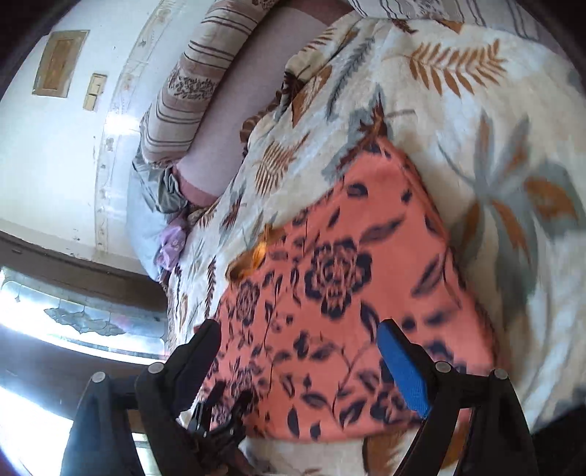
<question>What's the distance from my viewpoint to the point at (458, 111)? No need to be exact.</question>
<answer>About 140 mm.</answer>
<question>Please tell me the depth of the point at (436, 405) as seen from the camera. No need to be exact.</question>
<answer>About 50 mm.</answer>
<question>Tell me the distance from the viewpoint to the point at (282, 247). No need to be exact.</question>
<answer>About 285 mm.</answer>
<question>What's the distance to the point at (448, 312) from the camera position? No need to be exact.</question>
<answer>About 110 mm.</answer>
